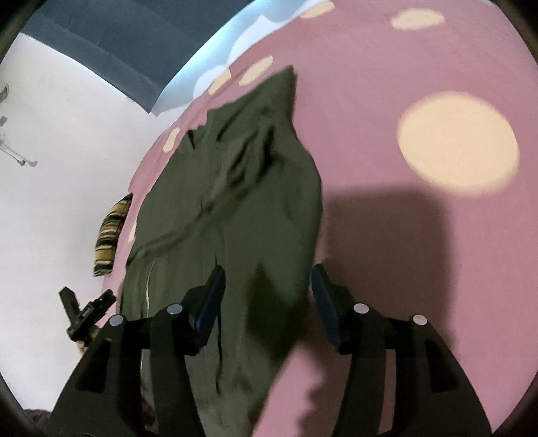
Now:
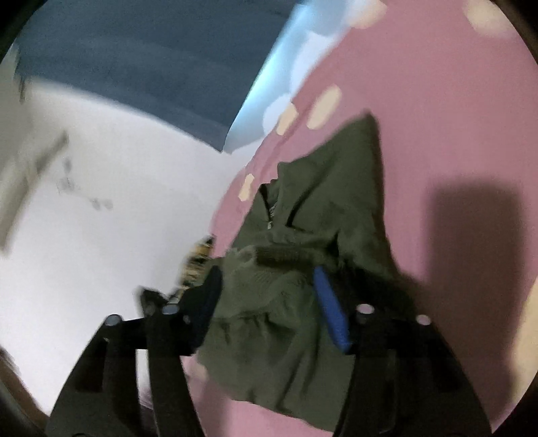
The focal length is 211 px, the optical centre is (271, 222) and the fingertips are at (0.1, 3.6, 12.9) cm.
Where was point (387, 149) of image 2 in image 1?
[300, 94]
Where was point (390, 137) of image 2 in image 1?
[305, 88]
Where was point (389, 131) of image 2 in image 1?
[306, 84]
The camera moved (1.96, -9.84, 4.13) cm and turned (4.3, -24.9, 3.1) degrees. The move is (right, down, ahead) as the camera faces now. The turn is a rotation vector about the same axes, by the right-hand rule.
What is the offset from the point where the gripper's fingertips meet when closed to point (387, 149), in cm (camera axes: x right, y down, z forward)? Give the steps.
Same point in image 1: (300, 94)
Lens distortion: too large to triangulate
Estimated depth ≈ 19.4 cm
Right of the camera ≈ 12.6 cm
Down from the camera ≈ -8.0 cm
From the fingertips = (right, down, depth) − fingertips = (12.6, -8.0, 19.4) − (0.1, 3.6, 12.9) = (12.5, -11.6, 6.5) cm
Would the fingertips close on that exact spot? no
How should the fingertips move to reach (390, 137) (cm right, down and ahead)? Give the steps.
Same point in image 1: (305, 88)
Lens distortion: too large to triangulate
Estimated depth ≈ 19.2 cm
Right of the camera ≈ 13.2 cm
Down from the camera ≈ -9.4 cm
From the fingertips = (right, down, depth) − fingertips = (13.2, -9.4, 19.2) − (0.1, 3.6, 12.9) = (13.1, -13.0, 6.3) cm
Would the fingertips close on that exact spot? no
